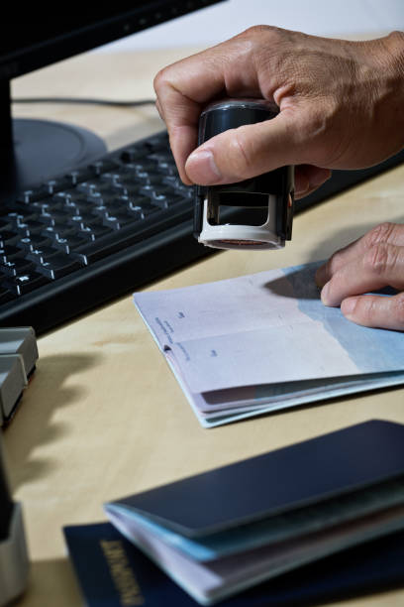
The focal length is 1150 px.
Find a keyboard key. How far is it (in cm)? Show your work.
Location: (58, 266)
Opposite edges: (37, 270), (79, 262)
Span in the image = sqrt((79 - 37)^2 + (270 - 262)^2) = 43 px
True span: about 2.4 cm
Distance = focal length * true span / span in the image = 1150 * 2.4 / 43 = 64.2 cm
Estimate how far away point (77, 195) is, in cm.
70.9
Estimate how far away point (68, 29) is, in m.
0.81
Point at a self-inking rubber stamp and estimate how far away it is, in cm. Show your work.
Location: (244, 198)
Opposite edges: (234, 99), (250, 248)
Span in the image = sqrt((250 - 234)^2 + (248 - 99)^2) = 150 px
True span: about 8.0 cm
Distance = focal length * true span / span in the image = 1150 * 8.0 / 150 = 61.3 cm
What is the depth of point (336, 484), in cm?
47.0
